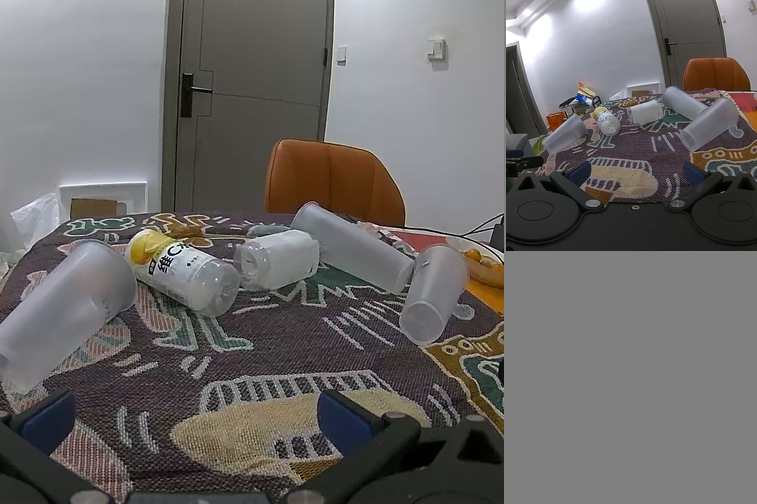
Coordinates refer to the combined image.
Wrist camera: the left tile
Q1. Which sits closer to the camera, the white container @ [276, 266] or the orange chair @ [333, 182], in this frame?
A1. the white container

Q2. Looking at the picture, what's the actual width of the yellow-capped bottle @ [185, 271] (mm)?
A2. 58 millimetres

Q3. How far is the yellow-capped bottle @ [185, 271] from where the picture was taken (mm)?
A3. 375 millimetres

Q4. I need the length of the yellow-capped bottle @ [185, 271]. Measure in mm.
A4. 134 millimetres

